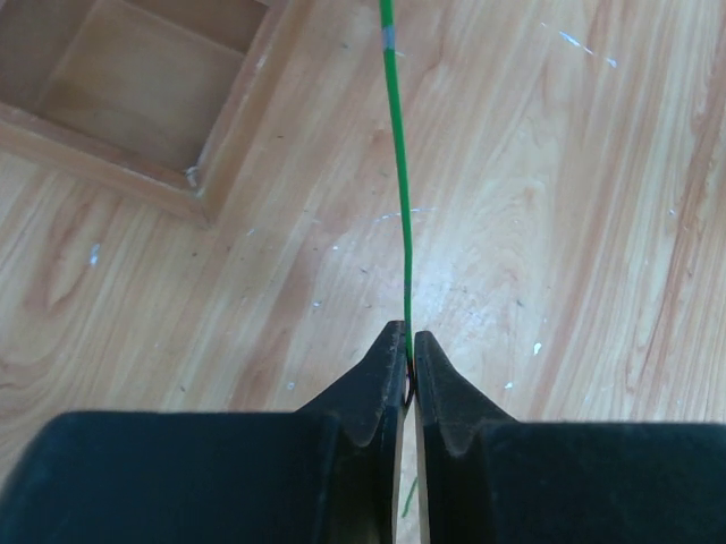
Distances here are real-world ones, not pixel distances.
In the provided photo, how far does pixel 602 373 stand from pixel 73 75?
0.992 ft

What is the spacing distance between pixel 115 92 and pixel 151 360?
12.3 centimetres

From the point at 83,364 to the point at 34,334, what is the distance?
2.3 cm

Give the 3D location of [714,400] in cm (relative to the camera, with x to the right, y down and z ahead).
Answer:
(21.2, 7.8, 27.2)

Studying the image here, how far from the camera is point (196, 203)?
19.7cm

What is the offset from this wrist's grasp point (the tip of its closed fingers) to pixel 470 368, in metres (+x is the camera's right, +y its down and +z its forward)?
(0.041, 0.030, 0.100)

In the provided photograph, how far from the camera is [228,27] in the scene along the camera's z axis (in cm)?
24.7

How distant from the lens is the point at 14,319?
216 millimetres

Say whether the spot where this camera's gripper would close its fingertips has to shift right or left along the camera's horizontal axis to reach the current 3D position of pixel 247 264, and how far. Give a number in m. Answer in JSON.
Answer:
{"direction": "left", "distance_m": 0.068}

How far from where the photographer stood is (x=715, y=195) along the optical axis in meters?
0.295

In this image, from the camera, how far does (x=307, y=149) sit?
0.251 m

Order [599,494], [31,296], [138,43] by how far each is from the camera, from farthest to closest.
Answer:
[138,43], [31,296], [599,494]

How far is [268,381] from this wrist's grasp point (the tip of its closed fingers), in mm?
105

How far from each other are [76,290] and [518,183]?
22.4 centimetres

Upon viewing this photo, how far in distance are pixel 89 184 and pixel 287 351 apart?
11.5 centimetres

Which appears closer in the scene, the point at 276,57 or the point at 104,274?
the point at 104,274

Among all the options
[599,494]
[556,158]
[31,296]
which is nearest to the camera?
[599,494]

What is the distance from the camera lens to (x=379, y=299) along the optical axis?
0.806 ft

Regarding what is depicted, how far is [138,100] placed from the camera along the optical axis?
23.5 centimetres

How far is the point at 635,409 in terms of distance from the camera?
0.262 metres

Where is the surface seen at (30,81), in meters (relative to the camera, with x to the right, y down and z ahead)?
(-0.137, -0.079, 0.217)

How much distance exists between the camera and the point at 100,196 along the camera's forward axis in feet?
0.754

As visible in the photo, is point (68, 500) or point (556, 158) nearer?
point (68, 500)

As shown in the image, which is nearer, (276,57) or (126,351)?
(126,351)

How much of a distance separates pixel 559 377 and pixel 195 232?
200mm

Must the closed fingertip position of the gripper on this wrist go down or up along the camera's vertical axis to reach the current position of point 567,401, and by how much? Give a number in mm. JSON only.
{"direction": "down", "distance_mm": 51}

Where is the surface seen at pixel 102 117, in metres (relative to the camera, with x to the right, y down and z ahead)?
(-0.116, -0.069, 0.231)
